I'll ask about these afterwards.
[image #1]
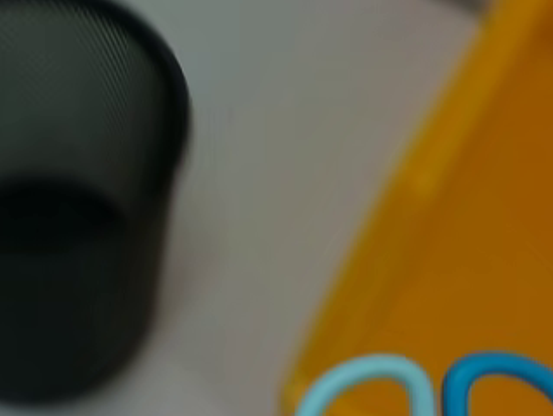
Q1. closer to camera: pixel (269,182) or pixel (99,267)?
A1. Looks like pixel (99,267).

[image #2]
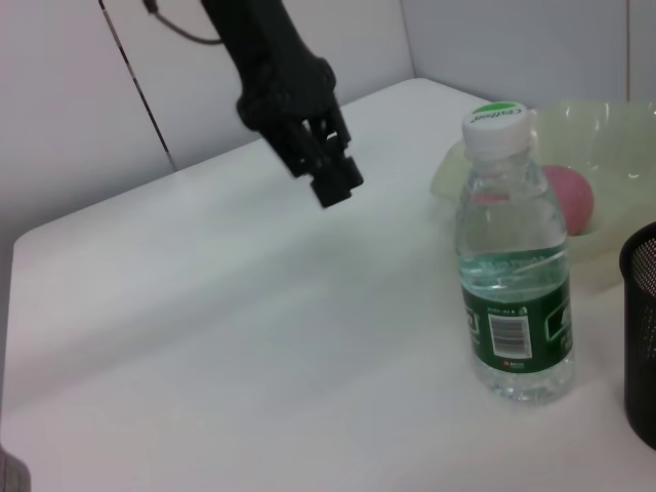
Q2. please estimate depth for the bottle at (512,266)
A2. Approximately 32.8 centimeters.

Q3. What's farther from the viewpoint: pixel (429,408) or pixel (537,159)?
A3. I'd go with pixel (537,159).

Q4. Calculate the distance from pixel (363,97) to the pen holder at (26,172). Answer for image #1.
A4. Approximately 14.1 centimeters.

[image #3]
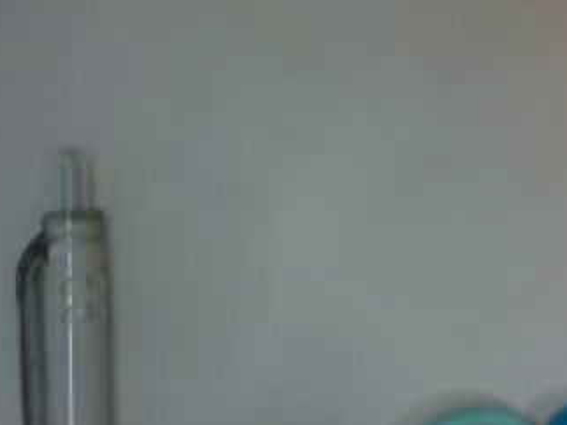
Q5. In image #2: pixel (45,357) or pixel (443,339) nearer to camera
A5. That's pixel (443,339).

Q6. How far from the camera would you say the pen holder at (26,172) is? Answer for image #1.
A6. Somewhere near 34.0 centimeters.

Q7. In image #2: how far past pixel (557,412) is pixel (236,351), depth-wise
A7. Pixel (236,351) sits 12.4 centimeters further back.

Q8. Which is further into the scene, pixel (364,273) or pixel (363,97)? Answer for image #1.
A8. Pixel (363,97) sits farther back.

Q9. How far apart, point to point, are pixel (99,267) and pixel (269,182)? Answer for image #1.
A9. The distance is about 14.2 centimeters.

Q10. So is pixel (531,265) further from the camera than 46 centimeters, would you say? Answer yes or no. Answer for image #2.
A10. no

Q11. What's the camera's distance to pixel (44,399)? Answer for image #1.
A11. That's 31.7 centimeters.

